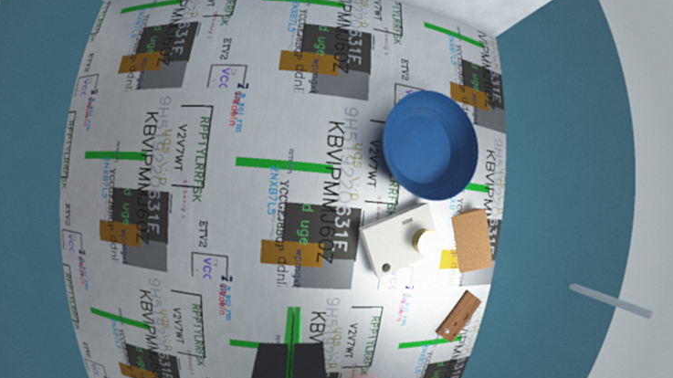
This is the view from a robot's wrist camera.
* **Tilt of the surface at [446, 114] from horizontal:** 53 degrees
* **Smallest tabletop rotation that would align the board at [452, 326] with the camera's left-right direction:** 53 degrees
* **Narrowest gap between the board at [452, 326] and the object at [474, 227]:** 43 millimeters
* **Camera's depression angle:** 80 degrees
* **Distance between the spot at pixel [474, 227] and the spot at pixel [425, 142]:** 193 millimeters
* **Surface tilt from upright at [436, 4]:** 0 degrees
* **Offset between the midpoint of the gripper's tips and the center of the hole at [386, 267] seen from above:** 174 millimeters
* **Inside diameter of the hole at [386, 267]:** 17 millimeters
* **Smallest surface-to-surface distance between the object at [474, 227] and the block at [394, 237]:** 49 millimeters
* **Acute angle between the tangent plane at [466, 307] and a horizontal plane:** 0 degrees
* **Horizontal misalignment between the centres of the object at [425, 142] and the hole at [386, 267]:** 223 millimeters
